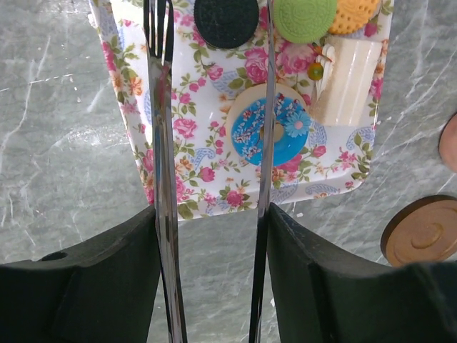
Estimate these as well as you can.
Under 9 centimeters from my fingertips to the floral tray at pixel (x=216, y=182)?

Nope

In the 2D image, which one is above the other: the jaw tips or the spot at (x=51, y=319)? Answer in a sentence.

The jaw tips appear above the spot at (x=51, y=319) in the 2D image.

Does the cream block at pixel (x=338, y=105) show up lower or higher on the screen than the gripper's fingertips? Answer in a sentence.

In the image, the cream block at pixel (x=338, y=105) appears higher than the gripper's fingertips.

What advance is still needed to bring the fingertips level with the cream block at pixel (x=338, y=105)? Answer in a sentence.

Depth-wise, along the approach, the cream block at pixel (x=338, y=105) lies in front of the fingers by 10.1 centimeters.

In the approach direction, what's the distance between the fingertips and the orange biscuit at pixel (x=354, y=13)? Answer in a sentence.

The forward distance from the fingertips along the gripper's pointing direction to the orange biscuit at pixel (x=354, y=13) is 14.2 centimeters.

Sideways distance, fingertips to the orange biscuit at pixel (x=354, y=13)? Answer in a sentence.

The side offset from the fingertips to the orange biscuit at pixel (x=354, y=13) works out to 9.8 centimeters right.

